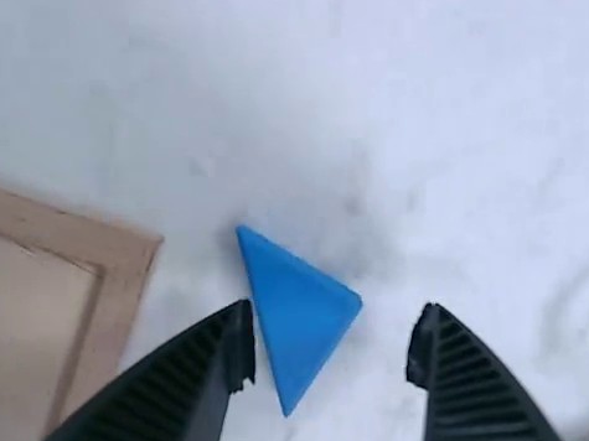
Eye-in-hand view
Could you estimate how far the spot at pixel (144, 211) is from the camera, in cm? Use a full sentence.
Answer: In camera coordinates, the spot at pixel (144, 211) has a depth of 13.2 cm.
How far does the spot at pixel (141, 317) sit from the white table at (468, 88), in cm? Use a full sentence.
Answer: The spot at pixel (141, 317) lies at a distance from the white table at (468, 88) of about 9.3 cm.
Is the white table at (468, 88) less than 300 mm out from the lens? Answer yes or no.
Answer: yes
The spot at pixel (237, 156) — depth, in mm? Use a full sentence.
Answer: Seen from the camera, the spot at pixel (237, 156) lies at a depth of 130 mm.
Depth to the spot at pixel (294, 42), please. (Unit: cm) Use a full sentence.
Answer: Seen from the camera, the spot at pixel (294, 42) lies at a depth of 12.6 cm.
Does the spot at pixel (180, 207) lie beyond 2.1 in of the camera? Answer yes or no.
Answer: yes
